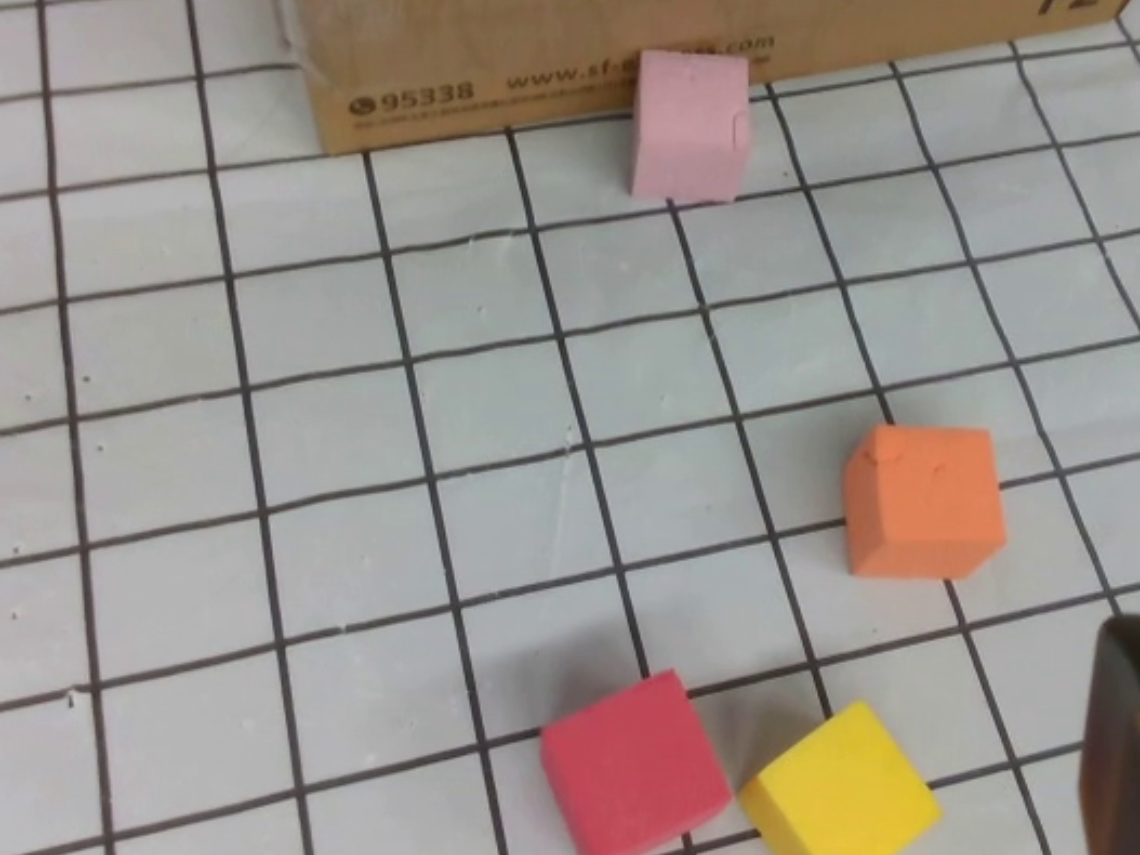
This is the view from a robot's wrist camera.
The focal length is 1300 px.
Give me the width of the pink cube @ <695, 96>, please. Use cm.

3.7 centimetres

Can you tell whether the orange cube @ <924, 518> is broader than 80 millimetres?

no

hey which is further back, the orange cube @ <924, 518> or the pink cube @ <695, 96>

the pink cube

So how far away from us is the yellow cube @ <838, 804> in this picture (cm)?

33.7 centimetres

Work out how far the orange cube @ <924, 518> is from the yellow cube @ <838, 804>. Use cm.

8.1 centimetres

